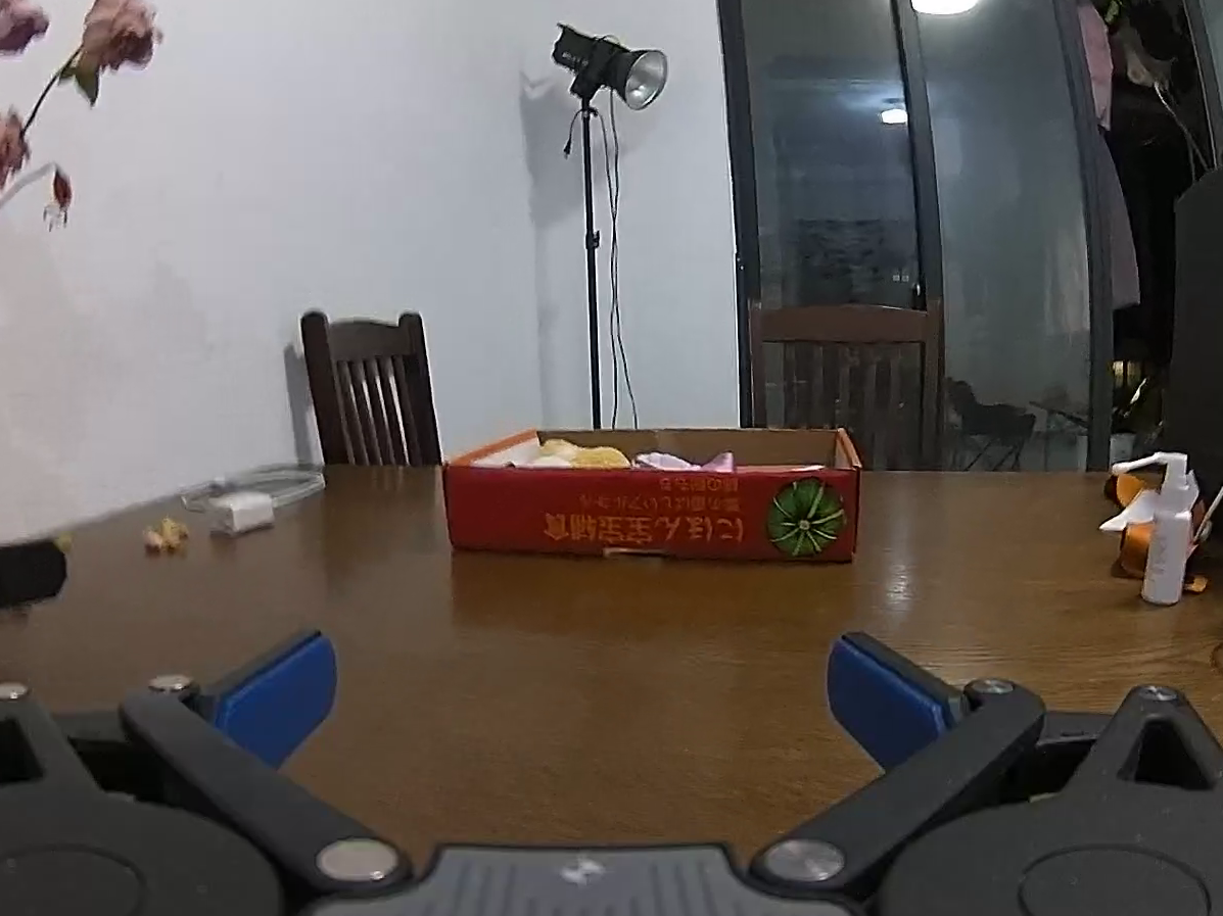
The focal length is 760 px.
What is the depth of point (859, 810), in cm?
6.4
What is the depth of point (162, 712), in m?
0.079
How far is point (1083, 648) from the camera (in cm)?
35.2
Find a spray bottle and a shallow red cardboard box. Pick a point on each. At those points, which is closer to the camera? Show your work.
Spray bottle: pixel (1170, 526), depth ≈ 38.2 cm
Shallow red cardboard box: pixel (795, 498), depth ≈ 54.1 cm
Comparison: 38.2 < 54.1
Closer to the camera: spray bottle
